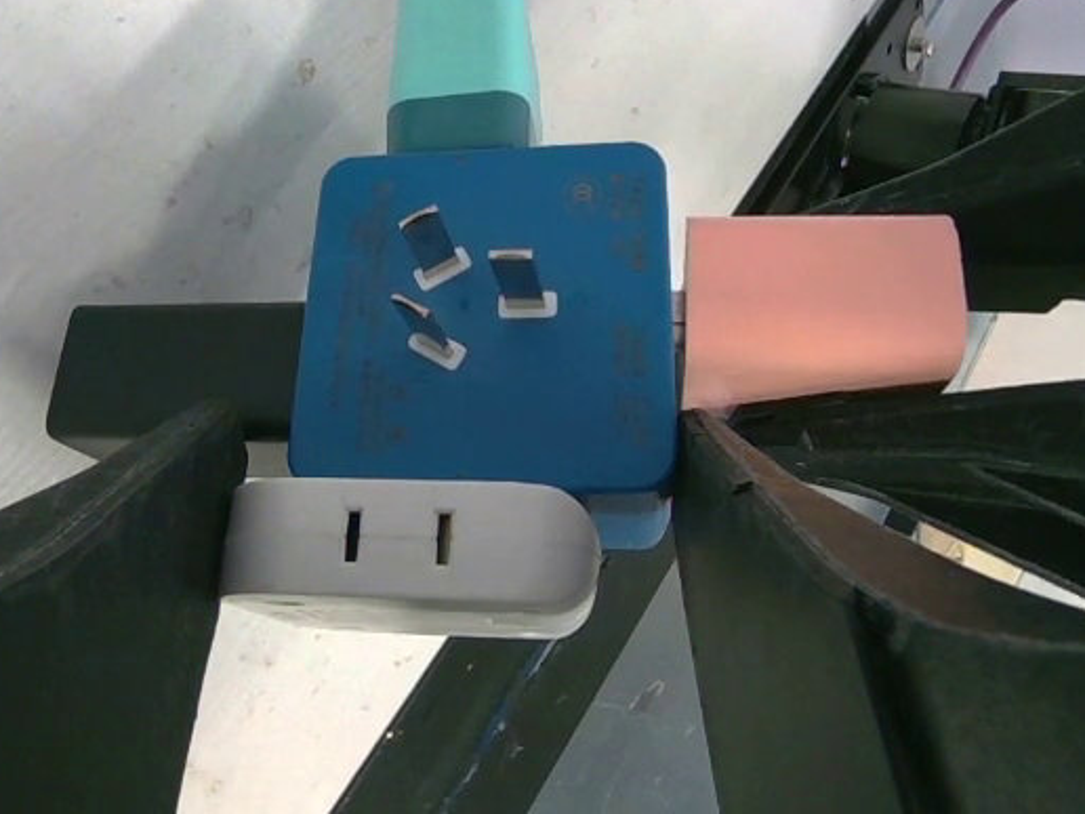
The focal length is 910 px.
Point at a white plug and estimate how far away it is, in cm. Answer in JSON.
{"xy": [411, 550], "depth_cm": 12.4}
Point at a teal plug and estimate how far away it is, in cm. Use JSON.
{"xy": [461, 59], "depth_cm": 16.9}
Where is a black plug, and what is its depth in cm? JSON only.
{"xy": [165, 371], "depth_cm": 15.5}
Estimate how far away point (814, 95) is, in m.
0.44
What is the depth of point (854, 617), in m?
0.07
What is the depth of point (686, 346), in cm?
14.5
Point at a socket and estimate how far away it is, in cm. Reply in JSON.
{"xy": [482, 320], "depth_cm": 14.3}
